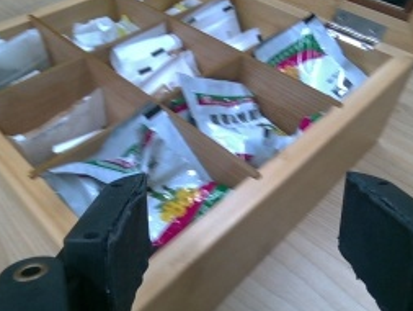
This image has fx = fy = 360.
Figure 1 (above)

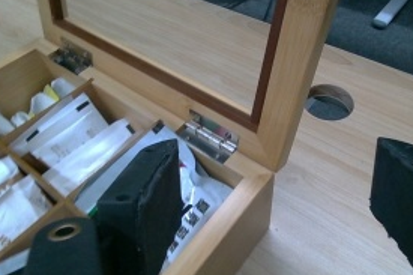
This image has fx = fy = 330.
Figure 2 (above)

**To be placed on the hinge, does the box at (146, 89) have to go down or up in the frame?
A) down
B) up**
A

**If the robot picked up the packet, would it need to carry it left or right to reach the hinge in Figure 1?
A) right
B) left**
A

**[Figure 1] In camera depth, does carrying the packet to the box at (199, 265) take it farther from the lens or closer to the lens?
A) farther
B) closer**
B

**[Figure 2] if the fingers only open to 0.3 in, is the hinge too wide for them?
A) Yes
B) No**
A

